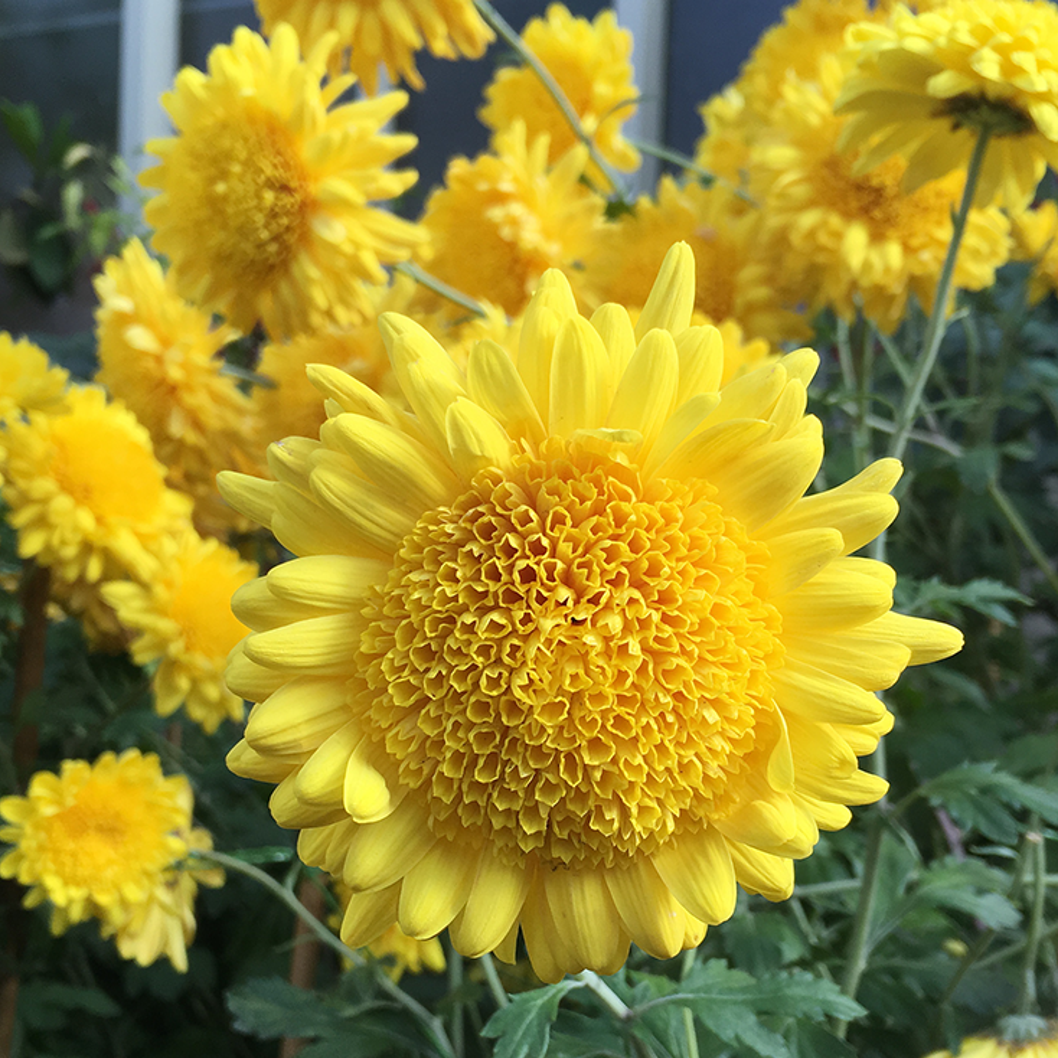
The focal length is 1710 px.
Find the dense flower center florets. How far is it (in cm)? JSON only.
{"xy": [572, 658], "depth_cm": 19.4}
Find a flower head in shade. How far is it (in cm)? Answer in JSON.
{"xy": [570, 636], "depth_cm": 19.3}
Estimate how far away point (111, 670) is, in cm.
32.8
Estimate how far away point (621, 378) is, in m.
0.191
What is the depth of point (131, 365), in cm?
33.5
